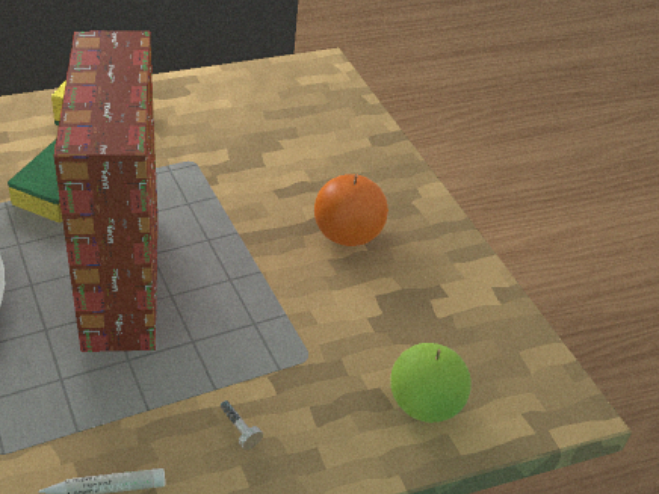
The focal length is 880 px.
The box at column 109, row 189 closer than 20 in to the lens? No
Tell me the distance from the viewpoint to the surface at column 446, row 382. Estimated at 26.7 in.
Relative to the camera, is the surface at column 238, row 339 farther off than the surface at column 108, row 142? Yes
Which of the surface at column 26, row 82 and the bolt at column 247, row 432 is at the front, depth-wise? The bolt at column 247, row 432 is in front.
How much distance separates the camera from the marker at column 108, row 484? Close to 24.7 in.
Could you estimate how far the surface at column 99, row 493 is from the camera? Maybe 24.7 in.
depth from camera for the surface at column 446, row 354 Approximately 27.3 in.
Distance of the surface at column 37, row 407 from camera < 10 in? No
